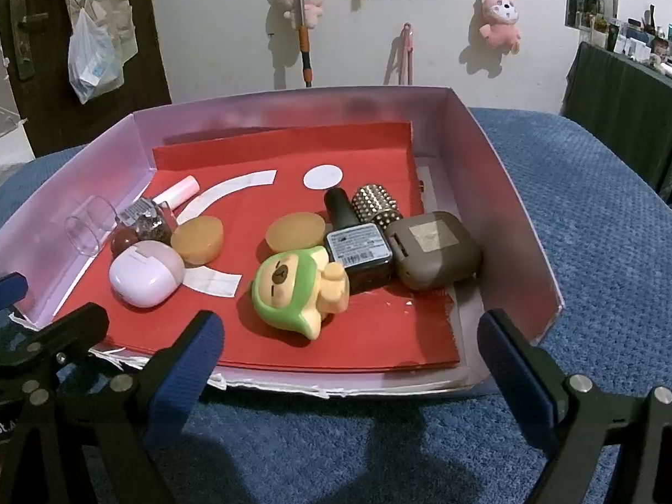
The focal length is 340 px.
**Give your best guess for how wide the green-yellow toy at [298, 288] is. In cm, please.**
4.1

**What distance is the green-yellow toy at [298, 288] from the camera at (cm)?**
14.8

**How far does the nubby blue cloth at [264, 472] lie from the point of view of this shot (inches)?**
4.3

